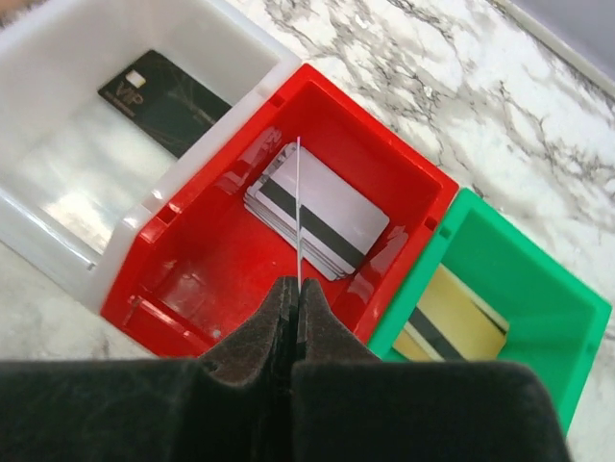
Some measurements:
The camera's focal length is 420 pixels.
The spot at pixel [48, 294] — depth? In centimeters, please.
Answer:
25.1 cm
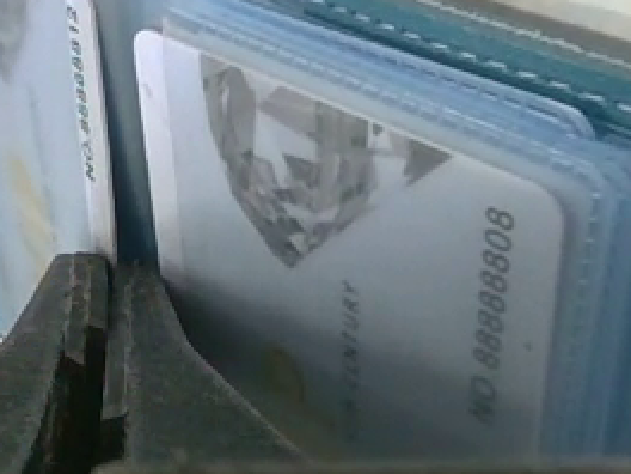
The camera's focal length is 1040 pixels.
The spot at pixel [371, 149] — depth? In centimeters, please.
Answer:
10.7 cm
